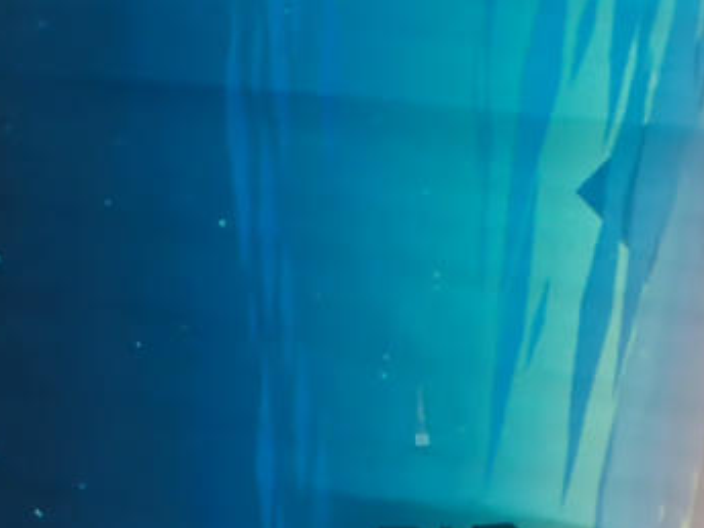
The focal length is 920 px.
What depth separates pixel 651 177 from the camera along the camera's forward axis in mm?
387

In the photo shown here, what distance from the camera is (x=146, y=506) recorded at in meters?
0.413

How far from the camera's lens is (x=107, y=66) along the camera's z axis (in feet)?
1.345

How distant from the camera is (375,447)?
0.402 metres

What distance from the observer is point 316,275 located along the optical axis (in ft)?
1.321

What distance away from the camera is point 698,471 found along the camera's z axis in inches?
15.29

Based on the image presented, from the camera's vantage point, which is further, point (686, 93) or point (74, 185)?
point (74, 185)

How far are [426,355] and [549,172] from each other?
0.311 ft

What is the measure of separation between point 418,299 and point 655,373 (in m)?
0.108

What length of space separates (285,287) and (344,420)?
63 mm

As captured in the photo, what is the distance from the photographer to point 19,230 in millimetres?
416

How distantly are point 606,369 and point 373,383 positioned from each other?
10.2 cm

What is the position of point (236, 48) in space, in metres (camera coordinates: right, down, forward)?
(-0.048, -0.091, 0.404)

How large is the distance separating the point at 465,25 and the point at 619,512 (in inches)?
8.70

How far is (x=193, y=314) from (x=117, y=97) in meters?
0.097

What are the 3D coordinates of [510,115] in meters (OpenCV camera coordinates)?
(0.068, -0.064, 0.393)

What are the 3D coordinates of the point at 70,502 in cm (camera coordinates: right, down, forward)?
(-12.1, 10.4, 41.6)

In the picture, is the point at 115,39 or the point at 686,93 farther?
the point at 115,39

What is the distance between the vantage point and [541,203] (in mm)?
392

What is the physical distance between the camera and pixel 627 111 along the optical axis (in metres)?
0.387
